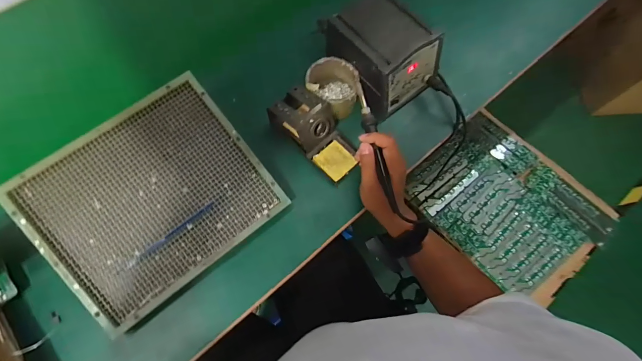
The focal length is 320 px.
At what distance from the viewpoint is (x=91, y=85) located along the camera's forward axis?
2.470ft

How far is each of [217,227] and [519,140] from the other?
3.226 feet

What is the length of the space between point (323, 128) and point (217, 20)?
48.7 cm

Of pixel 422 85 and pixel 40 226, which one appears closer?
pixel 40 226

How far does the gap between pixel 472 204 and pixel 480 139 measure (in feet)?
0.694

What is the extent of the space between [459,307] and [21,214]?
61.8 centimetres

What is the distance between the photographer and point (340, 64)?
553 millimetres

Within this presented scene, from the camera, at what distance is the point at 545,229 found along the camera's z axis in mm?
921

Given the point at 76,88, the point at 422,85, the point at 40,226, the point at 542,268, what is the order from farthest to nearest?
the point at 542,268
the point at 76,88
the point at 422,85
the point at 40,226

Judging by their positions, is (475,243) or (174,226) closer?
(174,226)

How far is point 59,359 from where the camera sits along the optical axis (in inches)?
17.74

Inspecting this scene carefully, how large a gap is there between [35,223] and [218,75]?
1.728ft

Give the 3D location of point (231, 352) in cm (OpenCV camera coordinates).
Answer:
(-16.9, 32.8, 61.6)

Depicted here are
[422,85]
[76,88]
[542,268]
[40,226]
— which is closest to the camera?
[40,226]

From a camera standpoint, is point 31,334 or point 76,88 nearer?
point 31,334

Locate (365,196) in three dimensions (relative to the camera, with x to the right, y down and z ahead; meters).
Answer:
(0.066, 0.024, 0.484)

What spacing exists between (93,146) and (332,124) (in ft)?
1.134

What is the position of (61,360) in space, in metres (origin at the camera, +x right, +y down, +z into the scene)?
(-0.359, 0.250, 0.451)

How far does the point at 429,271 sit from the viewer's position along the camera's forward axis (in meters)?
0.499

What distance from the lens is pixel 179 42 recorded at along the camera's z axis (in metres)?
0.801

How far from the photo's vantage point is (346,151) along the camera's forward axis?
1.792ft

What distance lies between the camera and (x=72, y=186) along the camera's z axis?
446 millimetres

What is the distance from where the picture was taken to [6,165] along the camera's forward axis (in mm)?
647
